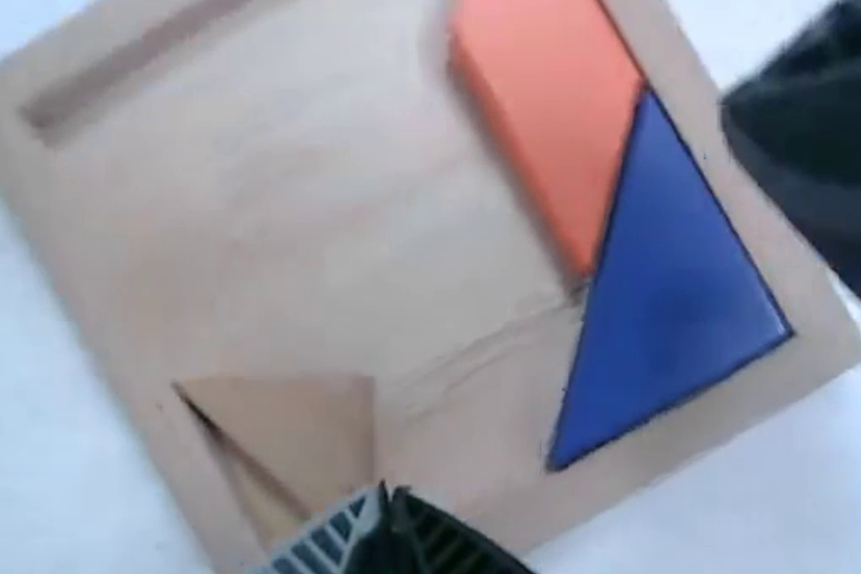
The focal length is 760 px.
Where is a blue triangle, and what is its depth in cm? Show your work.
Position in the image: (682, 312)
Edges: (594, 278), (789, 327)
Size in the image = √((789 - 594)² + (327 - 278)²) = 201 px
Real size ≈ 3.4 cm
Depth = focal length × real size / size in the image = 760 × 3.4 / 201 = 12.9 cm
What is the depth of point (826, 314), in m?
0.132
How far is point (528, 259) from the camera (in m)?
0.142
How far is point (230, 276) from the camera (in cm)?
14.5
